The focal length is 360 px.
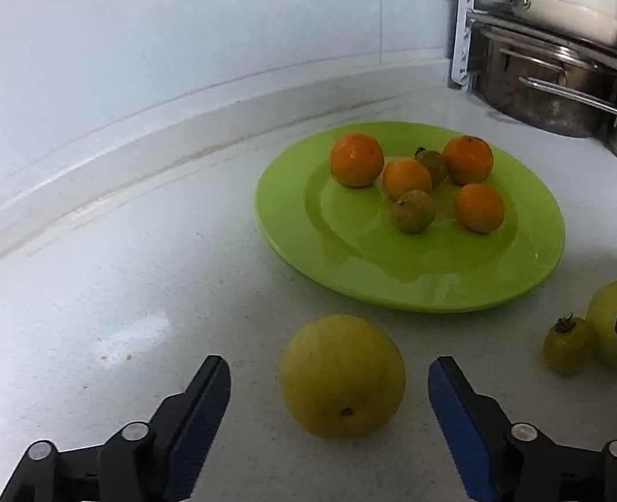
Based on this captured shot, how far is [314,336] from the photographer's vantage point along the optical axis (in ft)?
0.43

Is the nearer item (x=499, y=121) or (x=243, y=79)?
(x=243, y=79)

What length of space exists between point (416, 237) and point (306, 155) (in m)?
0.12

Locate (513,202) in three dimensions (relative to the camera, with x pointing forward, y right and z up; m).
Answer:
(0.236, 0.153, 0.038)

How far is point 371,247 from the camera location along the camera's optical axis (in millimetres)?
217

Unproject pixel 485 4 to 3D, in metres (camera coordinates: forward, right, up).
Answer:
(0.371, 0.240, 0.352)

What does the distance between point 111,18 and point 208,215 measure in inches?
7.94

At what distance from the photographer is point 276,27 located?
1.031ft

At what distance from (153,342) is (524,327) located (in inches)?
8.16

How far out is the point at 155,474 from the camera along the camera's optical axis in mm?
60

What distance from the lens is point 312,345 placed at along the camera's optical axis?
0.13 meters

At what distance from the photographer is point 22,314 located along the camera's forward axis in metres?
0.20

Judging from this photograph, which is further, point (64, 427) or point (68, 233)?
point (68, 233)

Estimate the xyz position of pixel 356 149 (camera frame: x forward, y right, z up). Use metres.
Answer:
(0.242, 0.033, 0.071)

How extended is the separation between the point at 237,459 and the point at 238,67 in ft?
1.10

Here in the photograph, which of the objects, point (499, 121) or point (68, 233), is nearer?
point (68, 233)

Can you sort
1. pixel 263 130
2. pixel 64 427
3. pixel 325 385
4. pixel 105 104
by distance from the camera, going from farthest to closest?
pixel 263 130, pixel 105 104, pixel 64 427, pixel 325 385

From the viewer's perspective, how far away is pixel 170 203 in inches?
11.17

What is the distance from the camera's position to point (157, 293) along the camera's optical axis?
0.690ft

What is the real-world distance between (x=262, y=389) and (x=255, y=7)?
332 mm

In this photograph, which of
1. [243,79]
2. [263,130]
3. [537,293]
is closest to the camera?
[537,293]

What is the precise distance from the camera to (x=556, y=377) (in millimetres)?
144

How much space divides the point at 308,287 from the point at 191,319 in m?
0.07
